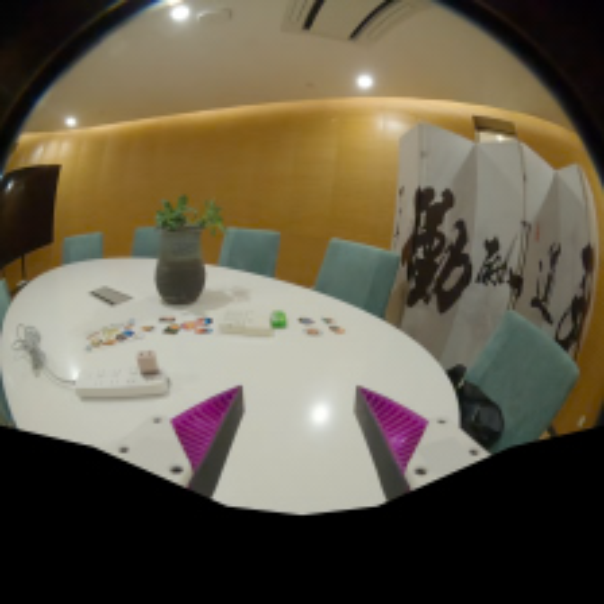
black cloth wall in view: No
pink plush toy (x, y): Not visible
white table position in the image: (284, 432)
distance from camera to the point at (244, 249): 1.68 meters
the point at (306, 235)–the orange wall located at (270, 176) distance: 0.88 meters
